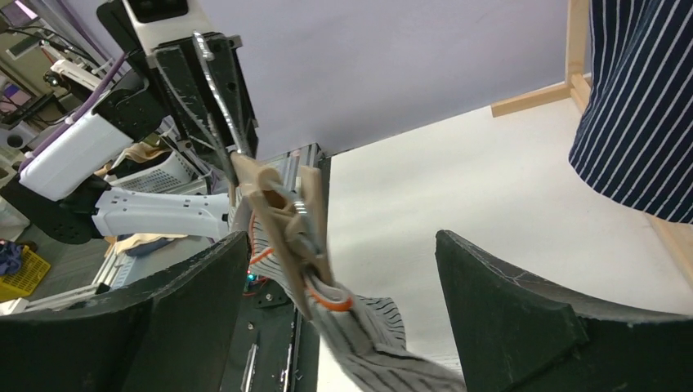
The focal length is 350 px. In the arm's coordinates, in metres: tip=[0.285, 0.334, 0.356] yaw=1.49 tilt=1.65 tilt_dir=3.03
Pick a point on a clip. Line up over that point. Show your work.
Clip: pixel (290, 216)
Where the gripper would land: (341, 236)
Offset right in the image ≈ -0.005 m
Offset up in the image ≈ -0.015 m (as if seen from straight overhead; perspective puts the point's pixel above the landing spot)
Image right, in the arm's axes = (cos(yaw), sin(yaw)) = (cos(1.49), sin(1.49)) = (0.081, 0.997)
Image up, in the arm's axes = (-sin(yaw), cos(yaw)) = (-0.997, 0.081)
Move = offset right * image right + offset up * image up = -0.005 * (0.081, 0.997) + (-0.015) * (-0.997, 0.081) = (0.015, -0.006) m
New position = tip + move = (0.285, 0.334) + (0.015, -0.006) = (0.300, 0.328) m
Distance to move = sqrt(0.015^2 + (-0.006)^2) = 0.016 m
Lined up before the move (within 0.02 m)? 0.016 < 0.02, so yes
